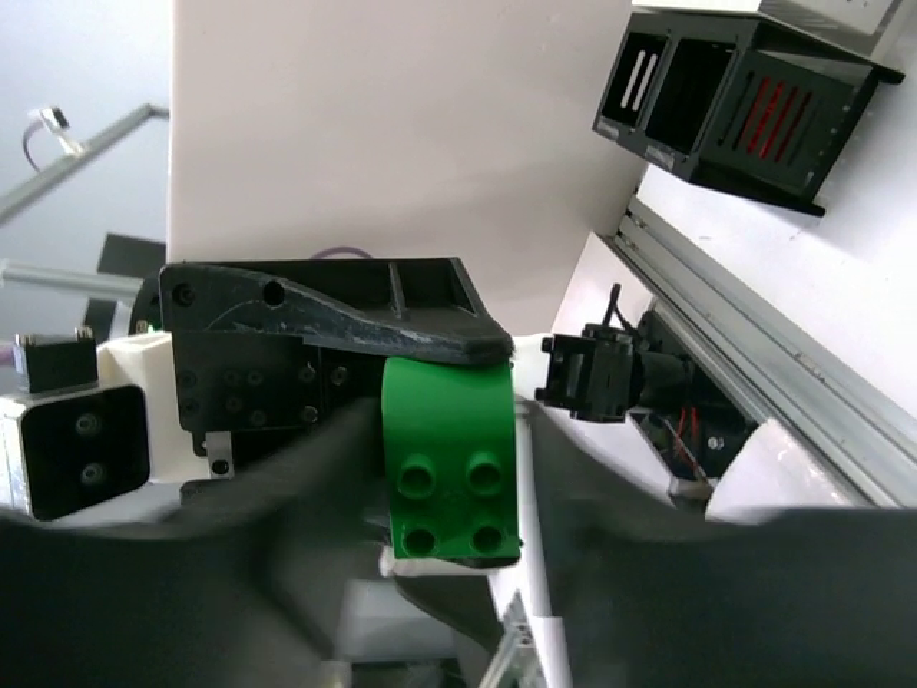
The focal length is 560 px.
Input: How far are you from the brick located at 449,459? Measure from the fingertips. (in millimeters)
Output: 16
